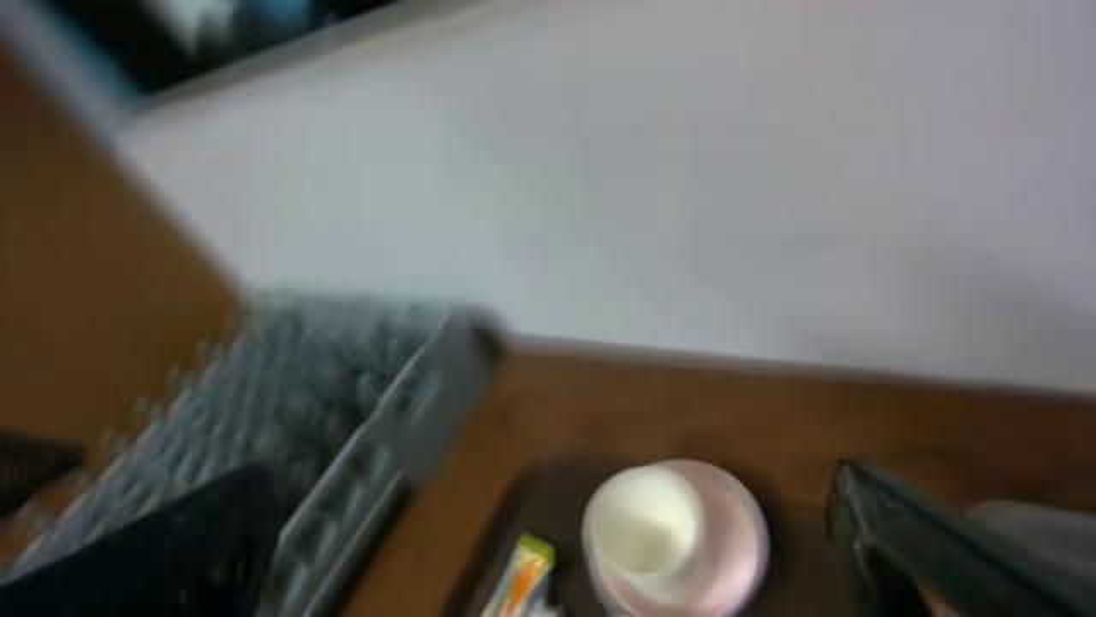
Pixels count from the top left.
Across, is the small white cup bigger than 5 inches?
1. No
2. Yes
1.
